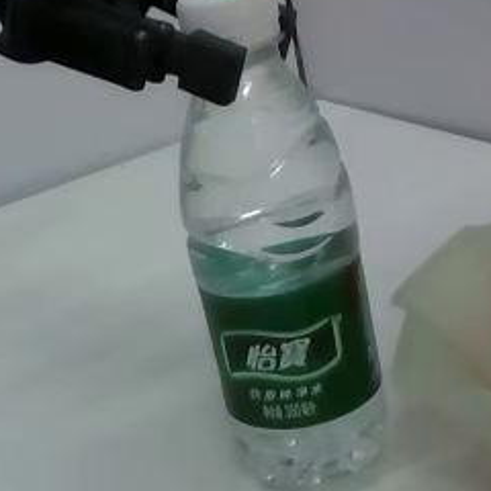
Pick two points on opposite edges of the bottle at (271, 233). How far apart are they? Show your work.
Physical size ≈ 5.8 cm
Edge pixels: (188, 248), (355, 218)
Apparent size = √((355 − 188)² + (248 − 218)²) = 170 px
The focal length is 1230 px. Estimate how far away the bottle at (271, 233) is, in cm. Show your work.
Distance = focal length × physical size / apparent size = 1230 × 5.8 / 170 = 42.0 cm
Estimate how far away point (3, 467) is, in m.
0.540
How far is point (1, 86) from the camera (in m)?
0.881
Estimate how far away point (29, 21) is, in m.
0.400
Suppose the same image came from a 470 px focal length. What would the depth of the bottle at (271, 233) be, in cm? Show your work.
Distance = focal length × physical size / apparent size = 470 × 5.8 / 170 = 16.0 cm
